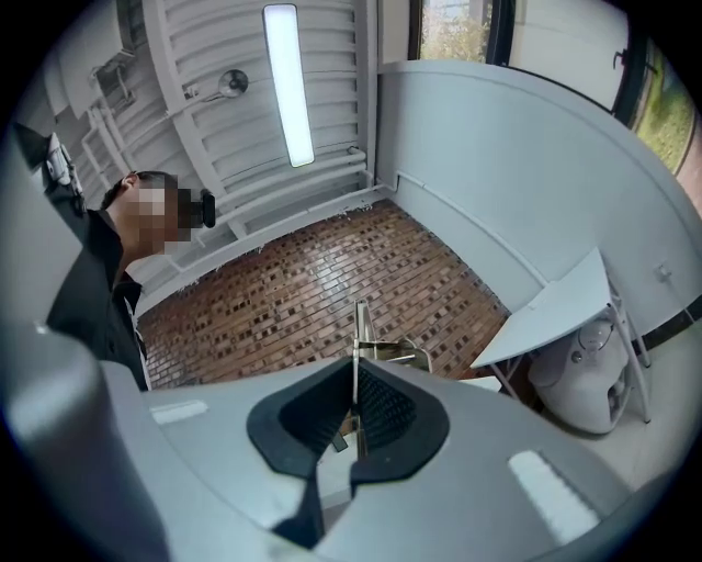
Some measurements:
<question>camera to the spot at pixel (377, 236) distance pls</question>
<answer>~1480mm</answer>
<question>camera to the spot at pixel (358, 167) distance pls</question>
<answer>~1559mm</answer>
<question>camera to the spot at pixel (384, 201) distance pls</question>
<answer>~1807mm</answer>
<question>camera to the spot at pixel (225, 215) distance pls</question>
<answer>~1223mm</answer>
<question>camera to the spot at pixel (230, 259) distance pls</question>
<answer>~1394mm</answer>
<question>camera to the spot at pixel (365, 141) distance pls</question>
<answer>~1471mm</answer>
